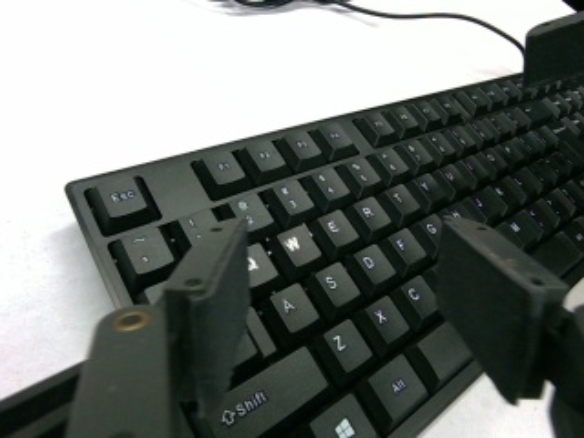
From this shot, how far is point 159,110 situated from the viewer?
19.1 centimetres

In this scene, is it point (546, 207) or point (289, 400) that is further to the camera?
point (546, 207)

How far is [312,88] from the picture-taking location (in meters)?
0.23

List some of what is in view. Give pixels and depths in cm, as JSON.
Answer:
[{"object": "flat black plastic keyboard", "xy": [382, 210], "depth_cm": 16.5}]

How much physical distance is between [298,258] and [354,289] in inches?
0.91

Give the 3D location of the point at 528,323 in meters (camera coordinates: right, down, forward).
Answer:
(0.042, 0.019, 0.068)

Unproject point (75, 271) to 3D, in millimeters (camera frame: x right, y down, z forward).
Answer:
(-74, 18, 139)

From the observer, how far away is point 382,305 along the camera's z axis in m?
0.14

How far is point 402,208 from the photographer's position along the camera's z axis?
168 millimetres

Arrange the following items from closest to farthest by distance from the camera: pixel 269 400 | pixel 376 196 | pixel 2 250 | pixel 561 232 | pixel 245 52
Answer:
pixel 269 400 → pixel 2 250 → pixel 376 196 → pixel 561 232 → pixel 245 52

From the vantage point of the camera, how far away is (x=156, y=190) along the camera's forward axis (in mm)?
144

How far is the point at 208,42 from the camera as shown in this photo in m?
0.23

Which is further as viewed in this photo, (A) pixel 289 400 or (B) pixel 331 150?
(B) pixel 331 150

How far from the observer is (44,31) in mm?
199

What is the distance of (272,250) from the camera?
143 mm

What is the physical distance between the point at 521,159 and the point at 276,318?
0.17 metres

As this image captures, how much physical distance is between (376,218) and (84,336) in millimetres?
112

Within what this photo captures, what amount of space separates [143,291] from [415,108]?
166mm
